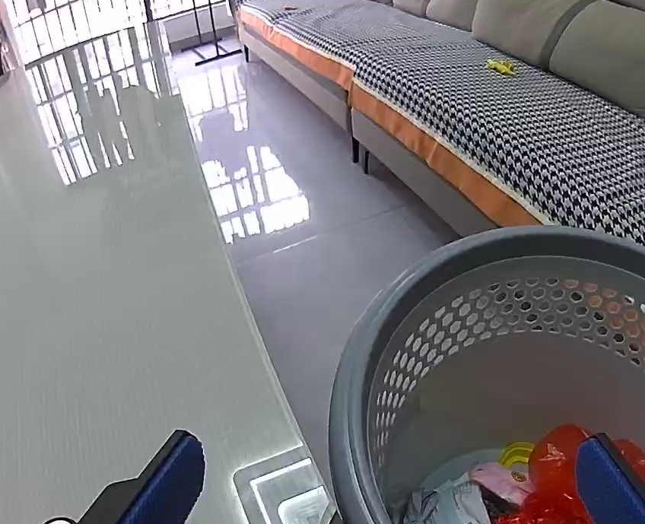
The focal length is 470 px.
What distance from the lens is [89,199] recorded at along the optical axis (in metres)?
0.330

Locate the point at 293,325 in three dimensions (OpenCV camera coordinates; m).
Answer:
(-0.077, 0.162, 1.201)

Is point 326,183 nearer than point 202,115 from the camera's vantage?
Yes

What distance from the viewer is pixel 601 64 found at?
1.078 meters

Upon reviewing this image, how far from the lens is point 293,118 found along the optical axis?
2.131 meters

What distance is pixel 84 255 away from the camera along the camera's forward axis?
278mm

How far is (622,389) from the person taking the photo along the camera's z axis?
0.959 feet

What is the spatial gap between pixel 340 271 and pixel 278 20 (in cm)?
131.6

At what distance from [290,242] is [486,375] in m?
1.147

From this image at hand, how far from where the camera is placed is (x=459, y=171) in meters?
0.980

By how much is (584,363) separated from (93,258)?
0.358 metres

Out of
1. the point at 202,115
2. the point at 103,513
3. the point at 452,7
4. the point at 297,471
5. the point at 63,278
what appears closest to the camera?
the point at 103,513

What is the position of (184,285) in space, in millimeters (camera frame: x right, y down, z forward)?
(-75, 12, 244)

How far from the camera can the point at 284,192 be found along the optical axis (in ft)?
5.474

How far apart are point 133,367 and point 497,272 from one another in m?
0.221

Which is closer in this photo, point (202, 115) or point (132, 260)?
point (132, 260)

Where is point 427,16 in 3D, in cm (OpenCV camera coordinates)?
(41.0, -107.1, 178.4)

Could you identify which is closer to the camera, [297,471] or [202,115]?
[297,471]

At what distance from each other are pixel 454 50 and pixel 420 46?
110 millimetres

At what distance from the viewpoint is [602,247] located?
267 mm

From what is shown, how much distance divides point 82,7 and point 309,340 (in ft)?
11.666

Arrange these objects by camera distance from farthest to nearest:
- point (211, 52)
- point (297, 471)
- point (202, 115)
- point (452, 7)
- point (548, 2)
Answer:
point (211, 52)
point (202, 115)
point (452, 7)
point (548, 2)
point (297, 471)

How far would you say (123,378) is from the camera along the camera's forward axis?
203 millimetres
